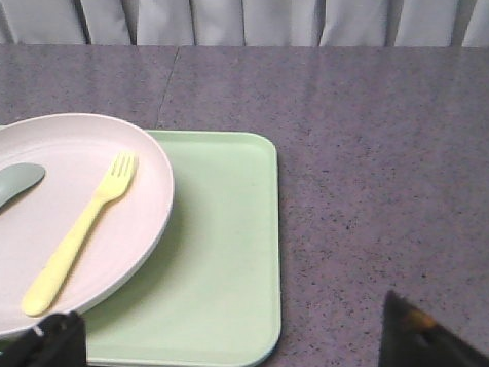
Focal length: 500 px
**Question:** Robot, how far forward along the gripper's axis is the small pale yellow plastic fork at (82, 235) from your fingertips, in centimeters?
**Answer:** around 27.8 cm

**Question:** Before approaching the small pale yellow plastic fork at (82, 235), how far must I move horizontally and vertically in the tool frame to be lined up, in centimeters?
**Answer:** left 11.6 cm and down 9.5 cm

